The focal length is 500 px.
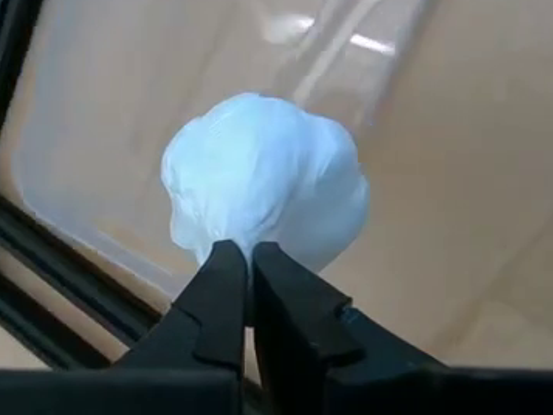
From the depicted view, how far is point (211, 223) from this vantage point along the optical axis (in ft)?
0.386

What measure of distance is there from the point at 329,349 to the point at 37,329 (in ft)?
1.035

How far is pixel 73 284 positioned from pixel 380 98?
21.4 centimetres

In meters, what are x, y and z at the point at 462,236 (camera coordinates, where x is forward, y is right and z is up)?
(0.255, 0.087, -0.013)

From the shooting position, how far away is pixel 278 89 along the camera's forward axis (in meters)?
0.262

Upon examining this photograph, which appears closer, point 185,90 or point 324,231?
point 324,231

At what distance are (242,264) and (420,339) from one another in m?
0.202

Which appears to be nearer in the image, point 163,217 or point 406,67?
point 406,67

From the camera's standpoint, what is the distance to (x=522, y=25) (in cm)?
22.9

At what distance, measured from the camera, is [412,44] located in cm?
24.1

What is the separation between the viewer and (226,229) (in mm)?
115

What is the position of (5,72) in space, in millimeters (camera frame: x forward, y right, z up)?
(294, -172, 86)

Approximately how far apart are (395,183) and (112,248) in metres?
0.176

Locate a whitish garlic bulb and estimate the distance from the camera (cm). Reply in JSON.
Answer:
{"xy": [267, 189], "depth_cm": 11.9}

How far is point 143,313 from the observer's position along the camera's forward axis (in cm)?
30.6

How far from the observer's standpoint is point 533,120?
0.773 feet

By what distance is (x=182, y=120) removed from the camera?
11.01 inches

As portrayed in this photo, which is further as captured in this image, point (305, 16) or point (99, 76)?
point (99, 76)
